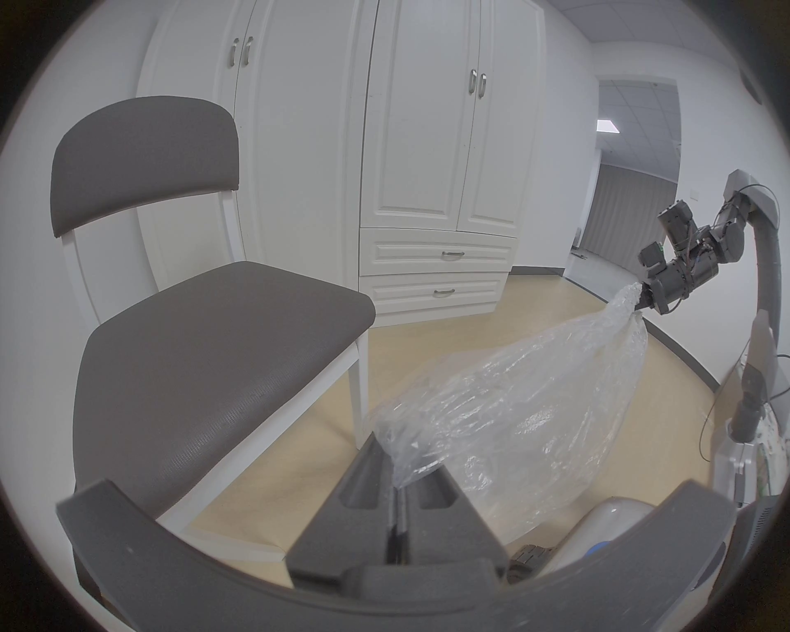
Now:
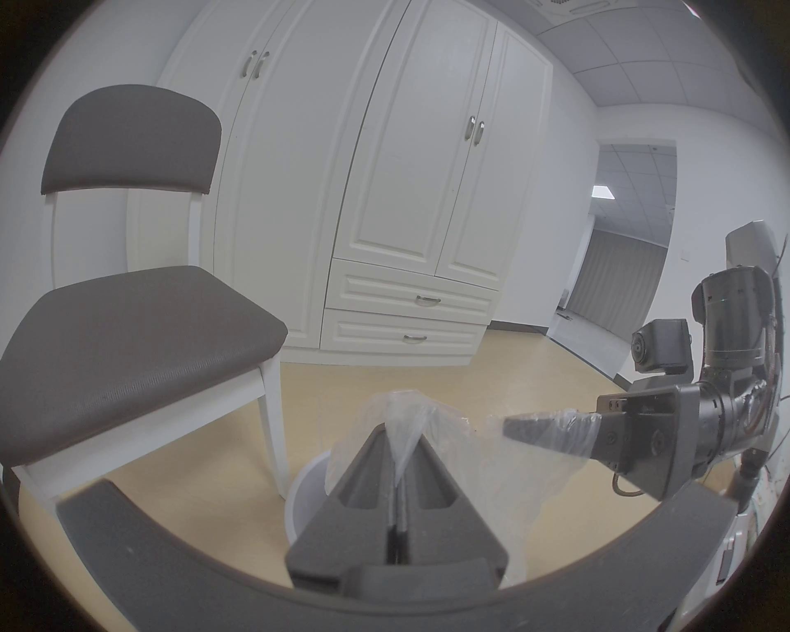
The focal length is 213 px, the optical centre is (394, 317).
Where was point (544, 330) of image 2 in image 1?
[561, 271]
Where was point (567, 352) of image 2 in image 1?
[584, 292]
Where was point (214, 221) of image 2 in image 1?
[237, 214]
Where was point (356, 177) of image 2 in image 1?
[370, 146]
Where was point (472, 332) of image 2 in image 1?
[495, 280]
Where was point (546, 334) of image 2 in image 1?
[562, 275]
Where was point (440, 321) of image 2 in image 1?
[465, 272]
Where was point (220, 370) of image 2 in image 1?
[342, 344]
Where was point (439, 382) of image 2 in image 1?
[470, 330]
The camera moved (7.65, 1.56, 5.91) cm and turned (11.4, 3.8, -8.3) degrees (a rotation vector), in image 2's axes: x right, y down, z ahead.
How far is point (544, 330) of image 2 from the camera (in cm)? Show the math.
Same point in image 1: (561, 271)
Lens distortion: too large to triangulate
Estimated depth ≈ 219.3 cm
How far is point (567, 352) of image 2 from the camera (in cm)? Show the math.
Same point in image 1: (584, 292)
Lens distortion: too large to triangulate
Estimated depth ≈ 181.0 cm
